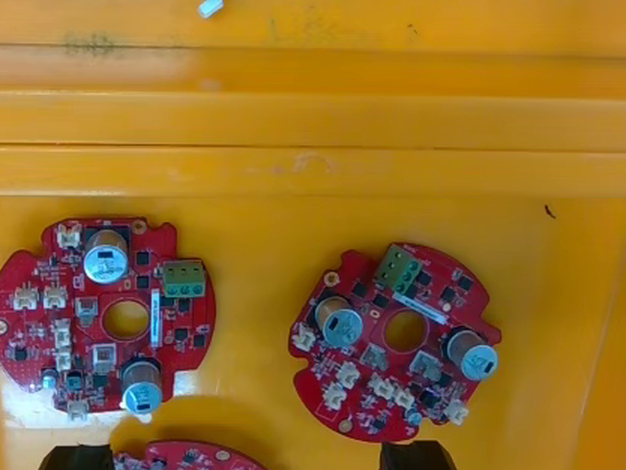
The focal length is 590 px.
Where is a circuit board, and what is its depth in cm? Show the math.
Position in the image: (401, 340)
Edge pixels: (340, 433), (448, 258)
Size in pixels = sqrt((448 - 340)^2 + (433 - 258)^2) = 206 px
Real size: about 9.1 cm
Distance from the camera = focal length * real size / size in pixels = 590 * 9.1 / 206 = 26.1 cm
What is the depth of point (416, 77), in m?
0.19
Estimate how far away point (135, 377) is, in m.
0.24
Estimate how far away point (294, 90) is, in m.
0.16
